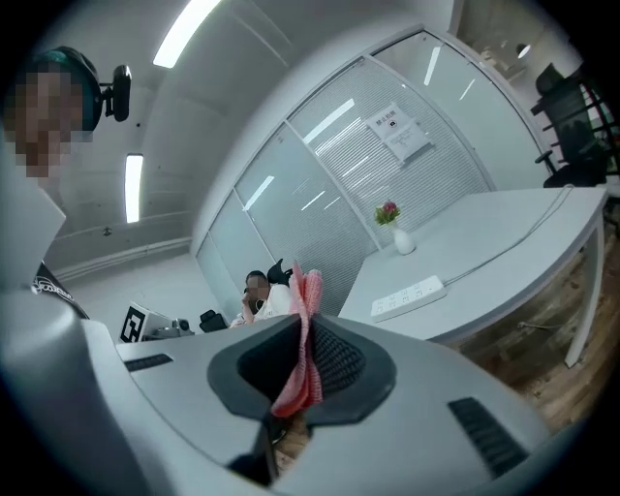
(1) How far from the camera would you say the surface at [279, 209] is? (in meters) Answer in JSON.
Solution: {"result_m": 1.653}
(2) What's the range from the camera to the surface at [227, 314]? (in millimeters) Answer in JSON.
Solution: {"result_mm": 2990}
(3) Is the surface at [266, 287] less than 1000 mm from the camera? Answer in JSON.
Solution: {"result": false}
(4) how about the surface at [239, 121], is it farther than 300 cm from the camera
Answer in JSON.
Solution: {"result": false}
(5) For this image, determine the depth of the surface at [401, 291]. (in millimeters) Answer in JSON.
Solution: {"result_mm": 423}
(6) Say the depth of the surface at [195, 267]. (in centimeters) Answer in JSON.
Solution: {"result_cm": 310.3}
